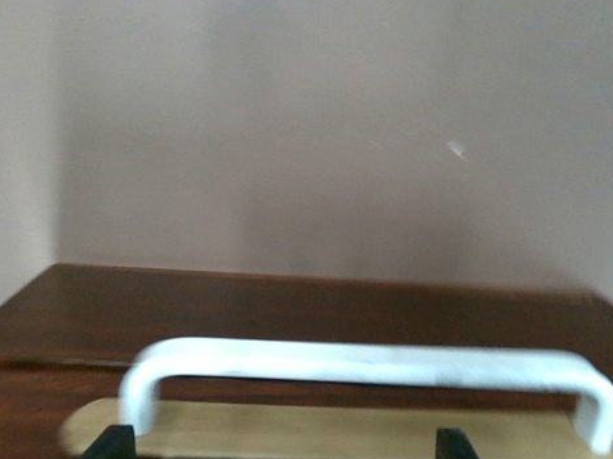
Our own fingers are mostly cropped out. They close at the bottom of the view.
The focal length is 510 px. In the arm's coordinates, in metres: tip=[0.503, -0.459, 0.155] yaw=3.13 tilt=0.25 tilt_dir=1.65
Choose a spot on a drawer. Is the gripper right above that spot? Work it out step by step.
Drawer: pixel (354, 434)
Going straight down, the gripper lands at: (286, 420)
Error right in the image ~ 0.024 m
Error up in the image ~ -0.005 m
Image right, in the arm's axes = (cos(yaw), sin(yaw)) = (cos(3.13), sin(3.13)) = (-1.000, 0.012)
Image up, in the arm's axes = (-sin(yaw), cos(yaw)) = (-0.012, -1.000)
Move = error right * image right + error up * image up = 0.024 * (-1.000, 0.012) + (-0.005) * (-0.012, -1.000) = (-0.024, 0.005) m
Target = tip + move = (0.503, -0.459) + (-0.024, 0.005) = (0.479, -0.454) m
Distance to move = sqrt((-0.024)**2 + 0.005**2) = 0.025 m
Lined up (within 0.02 m)? 0.025 >= 0.02, so no
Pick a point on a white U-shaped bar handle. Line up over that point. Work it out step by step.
White U-shaped bar handle: pixel (371, 368)
Going straight down, the gripper lands at: (286, 420)
Error right in the image ~ 0.028 m
Error up in the image ~ 0.027 m
Image right, in the arm's axes = (cos(yaw), sin(yaw)) = (cos(3.13), sin(3.13)) = (-1.000, 0.012)
Image up, in the arm's axes = (-sin(yaw), cos(yaw)) = (-0.012, -1.000)
Move = error right * image right + error up * image up = 0.028 * (-1.000, 0.012) + 0.027 * (-0.012, -1.000) = (-0.028, -0.027) m
Target = tip + move = (0.503, -0.459) + (-0.028, -0.027) = (0.475, -0.486) m
Distance to move = sqrt((-0.028)**2 + (-0.027)**2) = 0.039 m
Lined up to begin with (within 0.02 m)? 0.039 >= 0.02, so no
